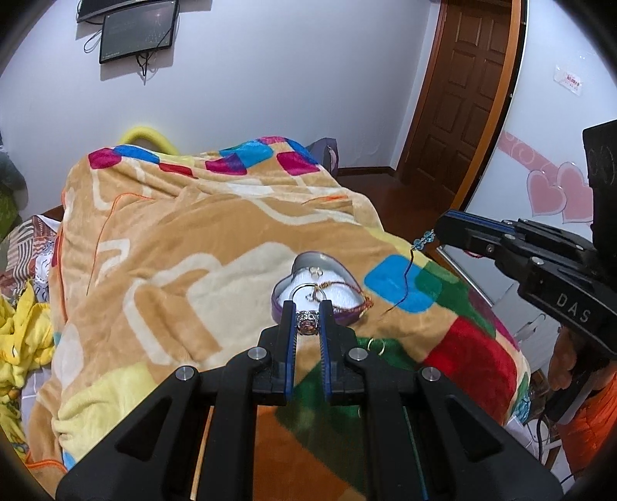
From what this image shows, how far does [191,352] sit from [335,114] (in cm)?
170.9

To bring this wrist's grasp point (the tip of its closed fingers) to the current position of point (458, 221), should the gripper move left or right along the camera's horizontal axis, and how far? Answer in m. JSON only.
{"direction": "right", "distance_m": 0.087}

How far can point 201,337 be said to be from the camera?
21.6 centimetres

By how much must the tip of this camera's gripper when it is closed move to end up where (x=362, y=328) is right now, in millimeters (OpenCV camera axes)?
(60, 56, 123)

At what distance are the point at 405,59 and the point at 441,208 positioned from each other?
4.323 feet

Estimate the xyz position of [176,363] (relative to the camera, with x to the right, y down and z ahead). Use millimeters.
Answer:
(-124, 108, 178)

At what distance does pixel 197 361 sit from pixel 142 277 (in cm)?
13.9

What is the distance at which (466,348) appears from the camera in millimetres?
230

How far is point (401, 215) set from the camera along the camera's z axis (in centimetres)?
165.0

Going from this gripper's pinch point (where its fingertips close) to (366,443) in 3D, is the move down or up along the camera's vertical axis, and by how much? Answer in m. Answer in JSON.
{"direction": "down", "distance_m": 0.018}

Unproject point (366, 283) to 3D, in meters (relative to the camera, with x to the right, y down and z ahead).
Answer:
(0.077, 0.047, 0.313)

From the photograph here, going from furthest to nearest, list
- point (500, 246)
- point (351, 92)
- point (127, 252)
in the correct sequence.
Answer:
point (351, 92), point (127, 252), point (500, 246)

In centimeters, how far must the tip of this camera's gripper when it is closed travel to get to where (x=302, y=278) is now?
15.6

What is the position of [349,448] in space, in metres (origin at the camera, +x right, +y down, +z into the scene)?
(0.034, 0.169, 0.145)

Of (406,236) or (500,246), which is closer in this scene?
(500,246)

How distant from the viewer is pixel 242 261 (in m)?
0.301

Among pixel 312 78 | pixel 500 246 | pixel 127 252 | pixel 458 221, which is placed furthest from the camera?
pixel 312 78

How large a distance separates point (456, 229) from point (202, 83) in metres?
1.378

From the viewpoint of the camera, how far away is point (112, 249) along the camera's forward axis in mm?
312

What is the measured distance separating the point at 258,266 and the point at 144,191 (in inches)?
14.38

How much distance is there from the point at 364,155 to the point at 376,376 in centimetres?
208.6

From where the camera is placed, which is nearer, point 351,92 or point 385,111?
point 351,92

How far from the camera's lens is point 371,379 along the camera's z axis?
0.065m

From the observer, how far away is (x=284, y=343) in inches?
3.38

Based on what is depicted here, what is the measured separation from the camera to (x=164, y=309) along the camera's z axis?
224 millimetres

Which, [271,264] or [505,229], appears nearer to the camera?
[505,229]

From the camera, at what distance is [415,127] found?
5.759 ft
